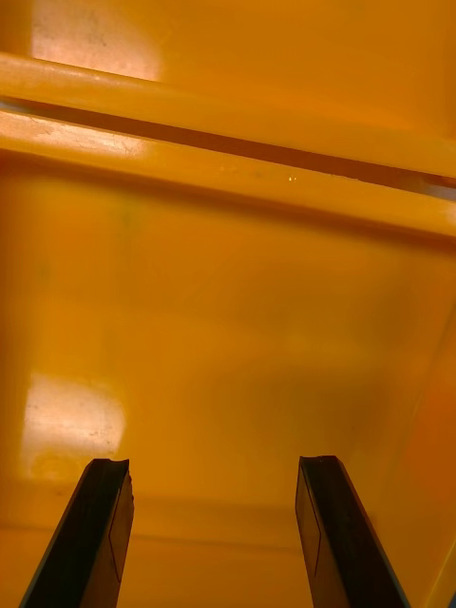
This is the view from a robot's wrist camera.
From this vantage point, how far off is pixel (146, 495)?

Estimated at 28.8 cm.

Is the distance from the camera to pixel (352, 371) greater than the distance to pixel (284, 556)?

No

Which one's further back, pixel (194, 564) or pixel (428, 174)?

The farther one is pixel (194, 564).

dist pixel (428, 174) to pixel (146, 495)?

Straight line: 28.5 cm.

the depth at pixel (260, 383)?

Approximately 26.3 cm.

